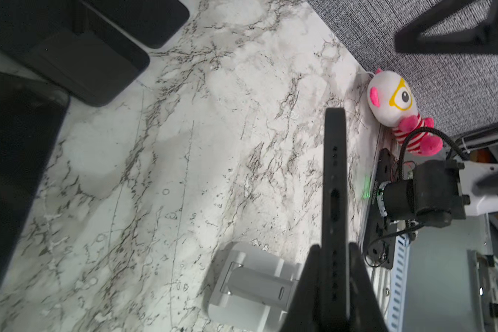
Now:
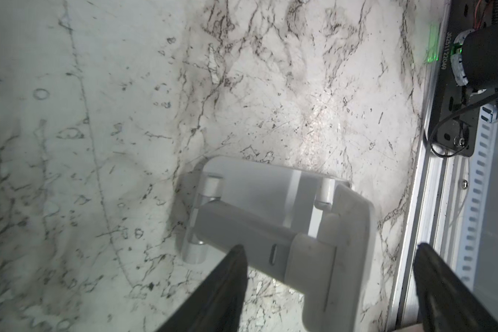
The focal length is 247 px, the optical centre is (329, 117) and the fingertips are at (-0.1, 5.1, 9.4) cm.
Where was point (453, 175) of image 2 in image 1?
[380, 284]
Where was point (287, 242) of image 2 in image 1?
[289, 286]
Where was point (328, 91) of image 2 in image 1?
[304, 209]
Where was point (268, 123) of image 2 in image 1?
[269, 225]
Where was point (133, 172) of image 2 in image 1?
[193, 244]
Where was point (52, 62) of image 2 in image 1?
[175, 175]
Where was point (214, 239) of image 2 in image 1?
[241, 288]
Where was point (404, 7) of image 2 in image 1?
[350, 163]
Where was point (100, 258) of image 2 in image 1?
[161, 301]
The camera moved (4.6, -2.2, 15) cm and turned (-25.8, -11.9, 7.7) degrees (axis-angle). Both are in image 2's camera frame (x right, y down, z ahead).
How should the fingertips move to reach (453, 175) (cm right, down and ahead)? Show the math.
Same point in image 1: (380, 284)
Lens distortion: small, but non-square pixels can throw off triangulation
Depth ≈ 28.3 cm
Right of the camera ≈ 14.2 cm
Down from the camera ≈ 6.2 cm
From the fingertips = (right, down, depth) - fingertips = (14.2, 6.2, 28.3) - (-0.1, 5.1, 9.4) = (14.3, 1.1, 18.9) cm
Is that point where the fingertips would close? no
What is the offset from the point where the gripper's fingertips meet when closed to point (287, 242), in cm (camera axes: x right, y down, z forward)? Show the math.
Same point in image 1: (289, 286)
Lens distortion: small, but non-square pixels can throw off triangulation
Depth ≈ 10.9 cm
Right of the camera ≈ -1.8 cm
Down from the camera ≈ 5.1 cm
From the fingertips = (right, down, depth) - fingertips = (-1.8, 5.1, 10.9) - (-0.1, 5.1, 9.4) = (-1.7, 0.0, 1.5) cm
Is that point where the fingertips would close? maybe
